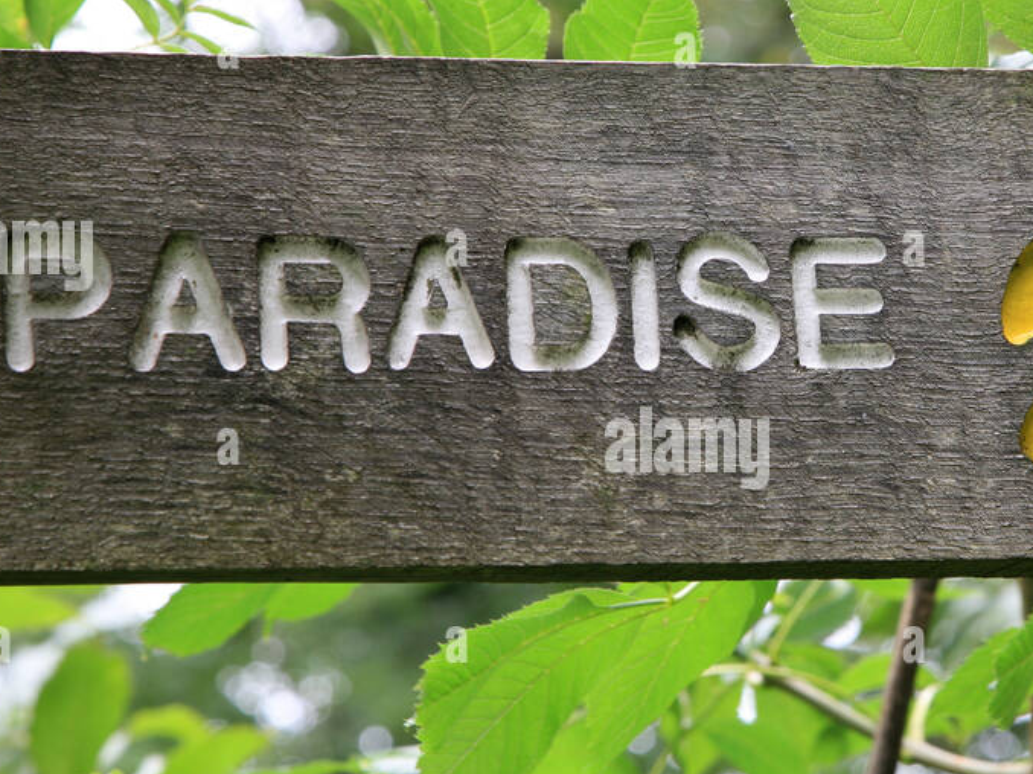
1. How much distance separates the camera from the grey weathered timber @ [502, 428]? (in centimetres) Return JSON.
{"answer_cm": 64.6}
2. what is distance of the serrated leaf @ [559, 680] to the camera
(in centimetres) Return JSON.
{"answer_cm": 72.8}
3. Which one is closer to the lens, the surface at [55, 719] or the surface at [317, 520], in this image? Return JSON.
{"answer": "surface at [317, 520]"}
4. Distance, the surface at [957, 95] to the grey weathered timber @ [502, 428]? (in centimetres) Return JSON.
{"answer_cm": 16.2}
5. Work out how far the surface at [957, 95] is from the camera's viewpoint. (in centimetres) Return JSON.
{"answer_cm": 68.3}
6. How far apart are the surface at [55, 719] and the serrated leaf @ [559, 680] in real space, point to point? (in centimetres) Return JSON.
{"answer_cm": 29.9}
7. Is it more than 100 centimetres from the camera to the surface at [901, 108]? Return JSON.
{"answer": false}
8. Distance of the surface at [317, 520] relative to the surface at [901, 108]? (in centimetres) Return JSON.
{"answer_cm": 20.1}
